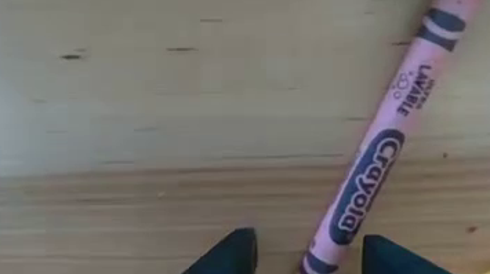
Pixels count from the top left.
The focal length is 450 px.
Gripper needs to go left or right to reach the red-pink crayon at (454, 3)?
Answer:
right
